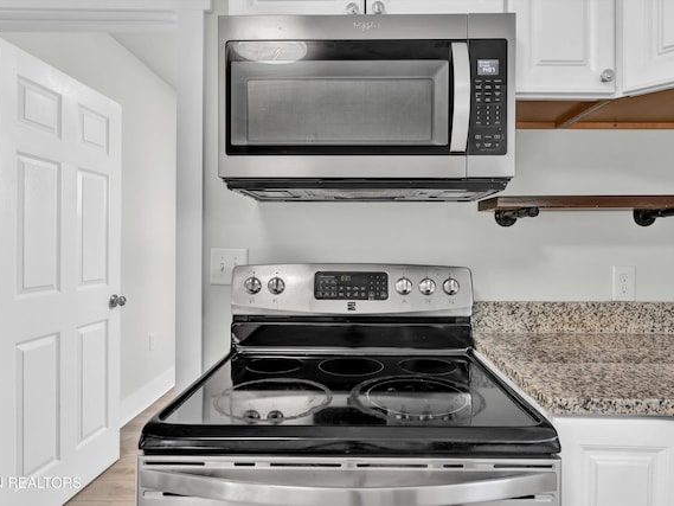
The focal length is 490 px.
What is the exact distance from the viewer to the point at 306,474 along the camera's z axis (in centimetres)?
88

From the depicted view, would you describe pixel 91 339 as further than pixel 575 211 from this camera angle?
Yes

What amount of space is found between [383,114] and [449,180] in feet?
0.79

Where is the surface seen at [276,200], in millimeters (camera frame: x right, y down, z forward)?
(-198, -172, 1630)

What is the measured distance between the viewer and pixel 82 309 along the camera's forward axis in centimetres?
224

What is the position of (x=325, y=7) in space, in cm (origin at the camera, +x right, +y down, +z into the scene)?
(-3, -68, 137)

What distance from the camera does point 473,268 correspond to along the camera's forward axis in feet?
5.37

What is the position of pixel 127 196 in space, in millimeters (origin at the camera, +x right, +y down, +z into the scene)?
(-1393, -379, 3331)

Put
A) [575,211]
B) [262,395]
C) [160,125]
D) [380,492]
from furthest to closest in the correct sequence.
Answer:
[160,125] → [575,211] → [262,395] → [380,492]

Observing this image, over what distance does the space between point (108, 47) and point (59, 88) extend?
1.17m

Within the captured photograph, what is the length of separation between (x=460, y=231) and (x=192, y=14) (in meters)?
1.12

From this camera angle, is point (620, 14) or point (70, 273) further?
point (70, 273)

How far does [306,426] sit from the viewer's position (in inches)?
36.0

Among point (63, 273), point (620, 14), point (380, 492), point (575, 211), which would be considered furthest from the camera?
point (63, 273)

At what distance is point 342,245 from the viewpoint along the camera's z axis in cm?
165

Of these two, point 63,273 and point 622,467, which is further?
point 63,273

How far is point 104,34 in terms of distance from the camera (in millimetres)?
3010

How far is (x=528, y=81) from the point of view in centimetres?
134

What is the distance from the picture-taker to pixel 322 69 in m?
1.25

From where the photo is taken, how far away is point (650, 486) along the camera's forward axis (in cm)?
91

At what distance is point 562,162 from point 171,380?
3491 mm

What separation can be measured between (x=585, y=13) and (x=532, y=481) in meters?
1.21

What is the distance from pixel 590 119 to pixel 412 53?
28.4 inches
